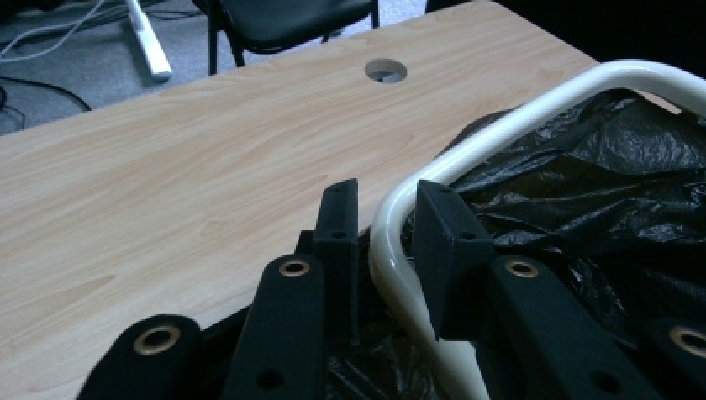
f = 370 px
Q1. What distance separates the spot at (305, 69) from the camera (millimeters)?
A1. 416 mm

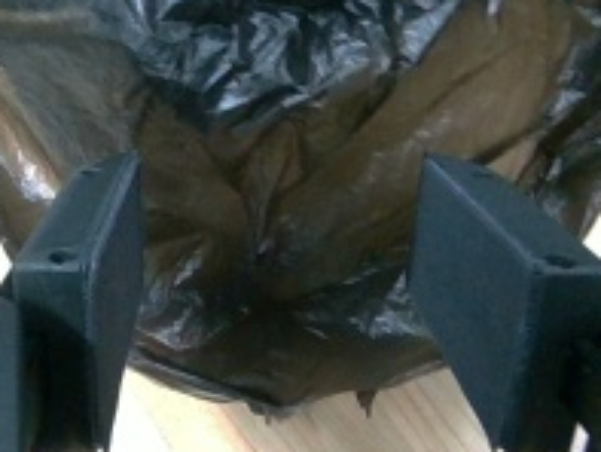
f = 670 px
Q2. What distance separates the spot at (248, 96) from the camera (millimeters)?
A2. 99 mm

